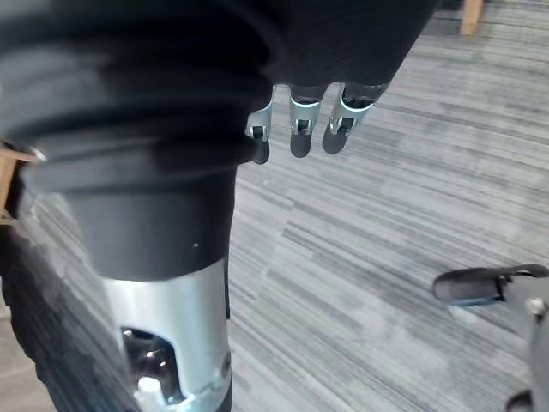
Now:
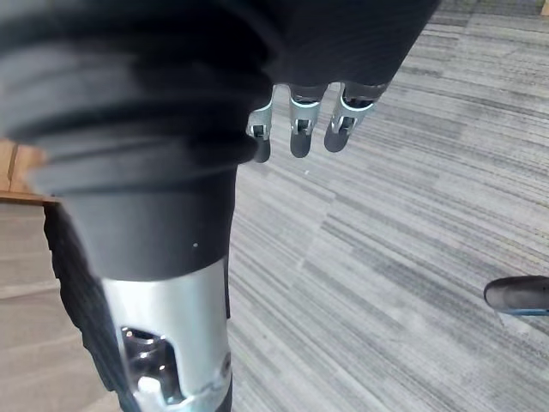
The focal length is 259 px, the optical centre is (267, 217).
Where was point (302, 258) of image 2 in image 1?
[266, 267]
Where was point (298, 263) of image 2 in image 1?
[262, 271]
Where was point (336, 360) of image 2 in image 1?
[304, 367]
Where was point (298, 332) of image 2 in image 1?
[266, 343]
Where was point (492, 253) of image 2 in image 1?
[435, 249]
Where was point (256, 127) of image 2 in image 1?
on the gripper
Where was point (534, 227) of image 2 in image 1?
[469, 222]
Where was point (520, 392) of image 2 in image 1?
[473, 380]
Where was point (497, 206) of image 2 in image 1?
[436, 206]
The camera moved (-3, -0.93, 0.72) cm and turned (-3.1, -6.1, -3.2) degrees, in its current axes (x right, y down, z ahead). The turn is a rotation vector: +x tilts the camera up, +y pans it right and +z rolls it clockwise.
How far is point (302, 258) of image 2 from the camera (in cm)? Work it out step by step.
In image 1: (266, 267)
Lens distortion: small
Corrected for the turn = (266, 267) rotated by (3.1, 6.1, 3.2) degrees = (291, 253)
Parallax in x = 291 - 302 = -11 px
Pixels from centre = 291 - 267 = 24 px
Depth = (focal length × move right - pixels from centre × move ahead) / parallax = (259 × (-3) - 24 × 0.72) / (-11) = (-777 - 17.28) / (-11) = -794.28 / (-11) = 72.2 cm
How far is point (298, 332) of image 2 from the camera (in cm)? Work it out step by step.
In image 1: (266, 343)
Lens distortion: small
Corrected for the turn = (266, 343) rotated by (3.1, 6.1, 3.2) degrees = (287, 327)
Parallax in x = 287 - 298 = -11 px
Pixels from centre = 287 - 267 = 20 px
Depth = (focal length × move right - pixels from centre × move ahead) / parallax = (259 × (-3) - 20 × 0.72) / (-11) = (-777 - 14.4) / (-11) = -791.4 / (-11) = 71.9 cm
